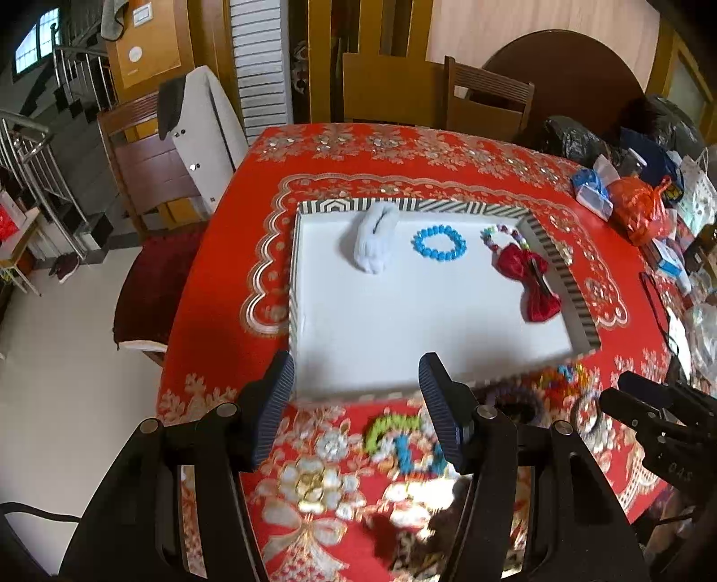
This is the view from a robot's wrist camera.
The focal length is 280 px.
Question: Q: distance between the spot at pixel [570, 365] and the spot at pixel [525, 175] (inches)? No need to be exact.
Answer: Somewhere around 17 inches.

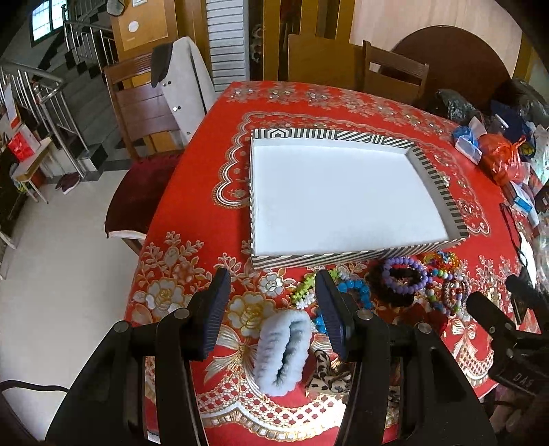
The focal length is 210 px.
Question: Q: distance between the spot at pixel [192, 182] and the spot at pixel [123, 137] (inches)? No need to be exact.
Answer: Somewhere around 31 inches.

